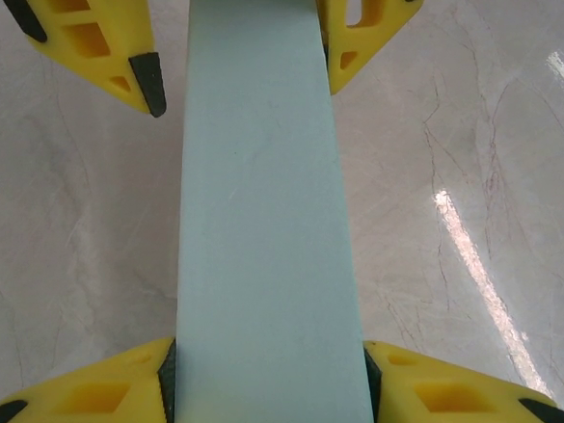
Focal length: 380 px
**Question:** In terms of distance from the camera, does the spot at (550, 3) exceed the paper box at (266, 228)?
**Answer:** yes

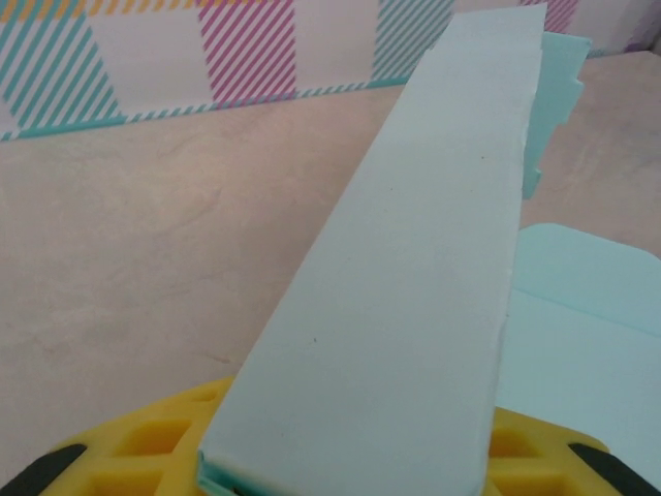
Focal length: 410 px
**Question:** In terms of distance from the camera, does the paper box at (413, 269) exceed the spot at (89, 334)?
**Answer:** no

